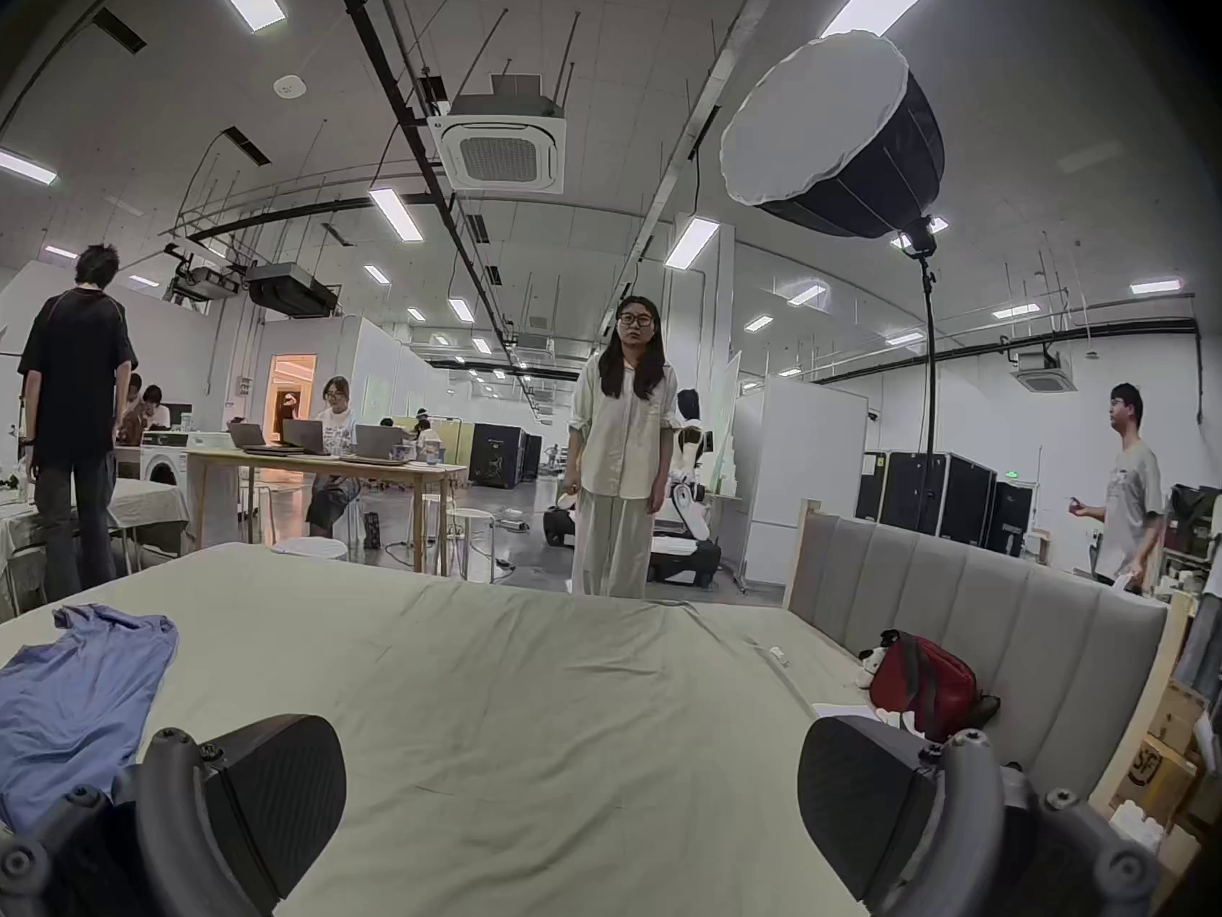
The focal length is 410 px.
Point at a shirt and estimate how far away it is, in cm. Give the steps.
Pixel: (620, 458)
Edges: (612, 496), (628, 366)
Apparent span = sqrt((628 - 612)^2 + (496 - 366)^2) = 131 px
True span: about 54.7 cm
Depth = focal length * true span / apparent span = 410 * 54.7 / 131 = 171.2 cm
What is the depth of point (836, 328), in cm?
633.5
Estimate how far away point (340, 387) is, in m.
2.59
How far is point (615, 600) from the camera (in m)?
1.20
